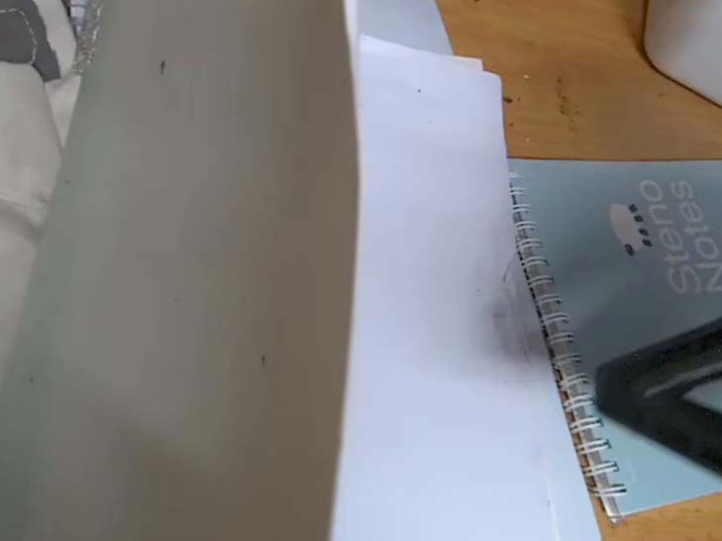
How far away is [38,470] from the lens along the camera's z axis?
0.565ft

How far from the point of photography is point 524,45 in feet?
1.211

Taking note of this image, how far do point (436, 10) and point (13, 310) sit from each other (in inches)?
9.92

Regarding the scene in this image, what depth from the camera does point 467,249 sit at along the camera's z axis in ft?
0.981

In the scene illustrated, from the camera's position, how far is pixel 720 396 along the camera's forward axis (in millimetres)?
210

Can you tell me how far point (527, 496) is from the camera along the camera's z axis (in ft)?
0.874

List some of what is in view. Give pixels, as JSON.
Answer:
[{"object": "steno notebook", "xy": [695, 308]}]

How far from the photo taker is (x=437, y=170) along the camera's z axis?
1.021ft

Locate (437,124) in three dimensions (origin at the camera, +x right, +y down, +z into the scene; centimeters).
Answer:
(3.5, -6.6, 32.2)

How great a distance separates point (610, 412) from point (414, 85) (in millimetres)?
176

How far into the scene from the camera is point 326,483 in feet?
0.285

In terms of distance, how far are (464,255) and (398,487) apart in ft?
0.327

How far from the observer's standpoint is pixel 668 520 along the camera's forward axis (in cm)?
28.7

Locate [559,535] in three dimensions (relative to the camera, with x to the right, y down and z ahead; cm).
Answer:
(7.3, 9.4, 26.6)

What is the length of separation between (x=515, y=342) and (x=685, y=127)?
18.5cm
